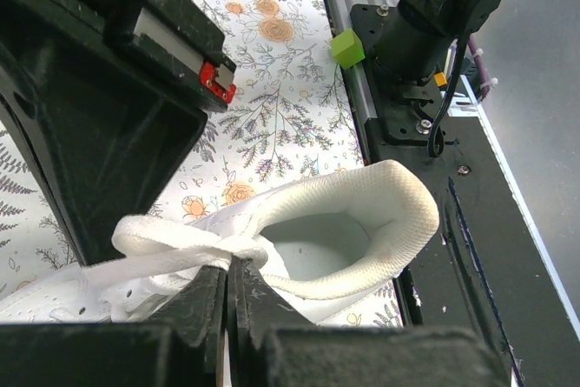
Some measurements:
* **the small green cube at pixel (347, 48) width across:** 3.0 cm
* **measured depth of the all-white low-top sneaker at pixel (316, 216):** 22.9 cm
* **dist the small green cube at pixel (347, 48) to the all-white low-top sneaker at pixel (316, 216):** 24.0 cm
